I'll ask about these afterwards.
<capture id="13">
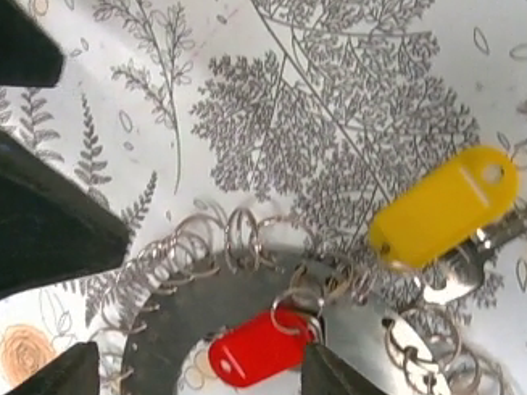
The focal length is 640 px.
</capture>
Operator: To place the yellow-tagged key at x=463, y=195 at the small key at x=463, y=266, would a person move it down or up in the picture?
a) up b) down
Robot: b
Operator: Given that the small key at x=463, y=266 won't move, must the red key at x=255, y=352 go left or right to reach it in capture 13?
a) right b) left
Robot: a
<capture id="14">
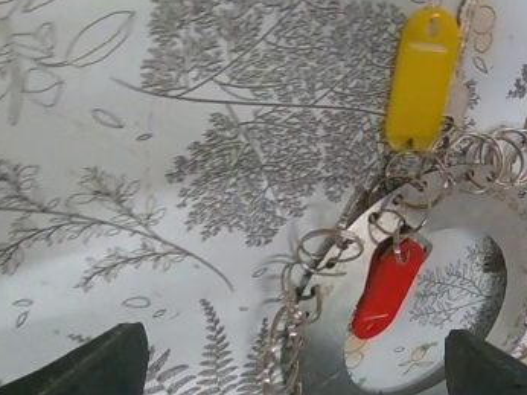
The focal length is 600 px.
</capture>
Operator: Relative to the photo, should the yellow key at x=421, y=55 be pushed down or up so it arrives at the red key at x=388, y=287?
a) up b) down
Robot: b
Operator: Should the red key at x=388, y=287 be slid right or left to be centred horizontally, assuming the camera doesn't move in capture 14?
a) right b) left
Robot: b
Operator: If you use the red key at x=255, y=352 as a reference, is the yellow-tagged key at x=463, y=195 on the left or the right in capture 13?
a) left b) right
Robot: b
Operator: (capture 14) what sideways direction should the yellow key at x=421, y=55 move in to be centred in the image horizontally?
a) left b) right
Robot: a
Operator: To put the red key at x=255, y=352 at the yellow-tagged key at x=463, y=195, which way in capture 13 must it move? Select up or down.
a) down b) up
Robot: b
